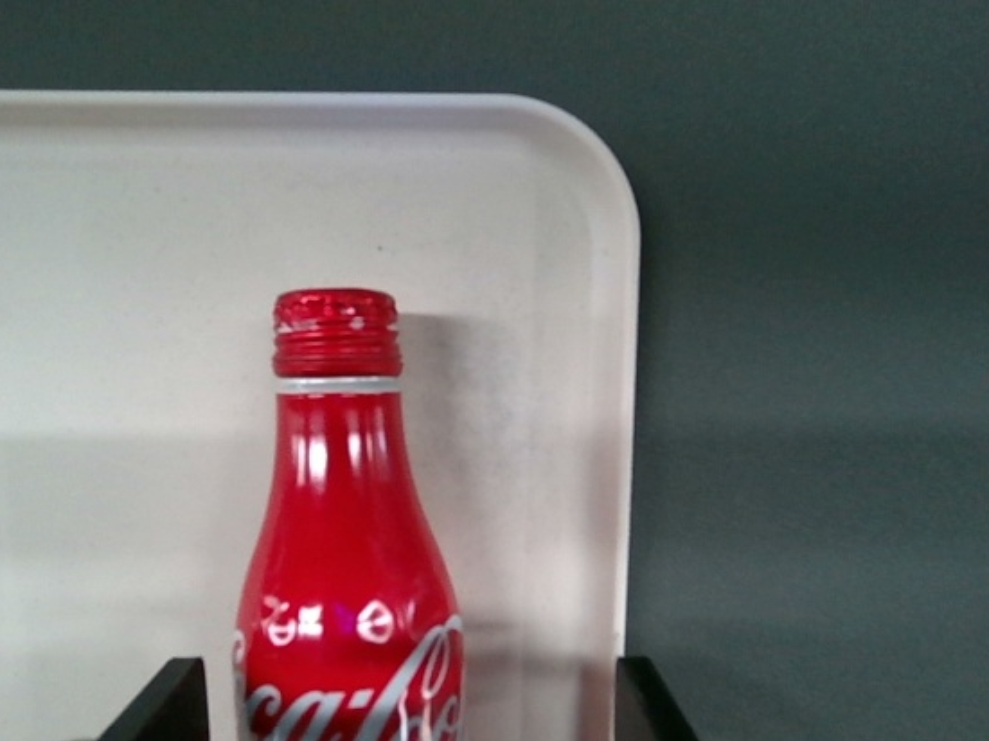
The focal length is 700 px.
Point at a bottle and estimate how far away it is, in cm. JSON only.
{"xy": [349, 540], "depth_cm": 13.8}
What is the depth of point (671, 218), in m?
0.180
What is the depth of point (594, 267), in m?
0.179
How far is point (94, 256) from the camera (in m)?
0.181
